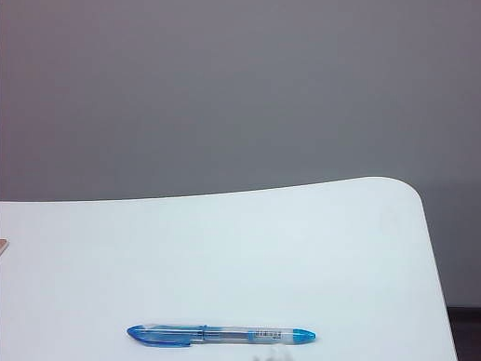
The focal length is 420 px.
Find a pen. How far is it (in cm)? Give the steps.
Position in the image: (222, 334)
Edge pixels: (130, 335), (315, 335)
Apparent size = 315 - 130 = 185 px
Real size: about 15.0 cm
Depth = focal length * real size / apparent size = 420 * 15.0 / 185 = 34.1 cm
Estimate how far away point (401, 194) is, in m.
0.449
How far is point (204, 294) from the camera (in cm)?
37.2
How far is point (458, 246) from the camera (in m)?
0.929
